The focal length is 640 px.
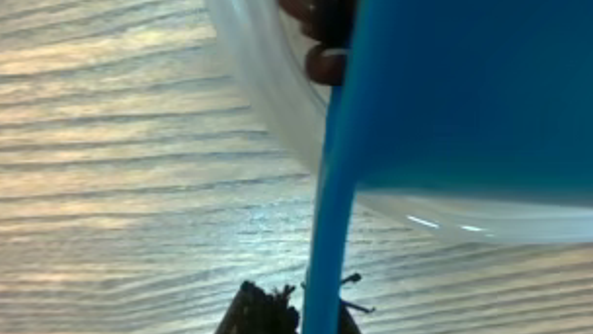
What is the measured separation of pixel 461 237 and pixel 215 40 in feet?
0.281

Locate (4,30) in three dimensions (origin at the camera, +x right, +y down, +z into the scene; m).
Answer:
(-0.072, -0.034, 0.154)

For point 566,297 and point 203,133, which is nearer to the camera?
point 203,133

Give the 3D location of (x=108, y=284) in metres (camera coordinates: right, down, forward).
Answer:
(-0.055, 0.034, 0.191)

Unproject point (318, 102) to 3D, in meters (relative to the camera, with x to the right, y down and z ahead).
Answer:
(0.006, -0.017, 0.159)

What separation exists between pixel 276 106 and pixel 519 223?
0.074 metres

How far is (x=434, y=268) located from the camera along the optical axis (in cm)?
18.3

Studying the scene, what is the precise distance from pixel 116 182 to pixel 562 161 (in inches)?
4.63

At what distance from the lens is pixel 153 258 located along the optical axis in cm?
18.6

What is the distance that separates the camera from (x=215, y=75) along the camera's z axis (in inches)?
6.19

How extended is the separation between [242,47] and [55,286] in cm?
9.4

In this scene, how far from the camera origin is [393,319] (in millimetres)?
192

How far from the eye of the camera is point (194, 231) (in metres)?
0.180

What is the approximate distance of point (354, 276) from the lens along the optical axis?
184 millimetres

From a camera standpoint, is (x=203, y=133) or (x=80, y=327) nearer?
(x=203, y=133)

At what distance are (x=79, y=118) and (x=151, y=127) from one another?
1.9 centimetres

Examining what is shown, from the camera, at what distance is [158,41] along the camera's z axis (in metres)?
0.154

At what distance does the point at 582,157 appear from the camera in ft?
0.528

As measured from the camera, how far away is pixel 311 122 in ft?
0.532

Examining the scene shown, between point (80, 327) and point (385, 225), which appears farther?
point (80, 327)

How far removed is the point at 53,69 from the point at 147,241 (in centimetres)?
5.5
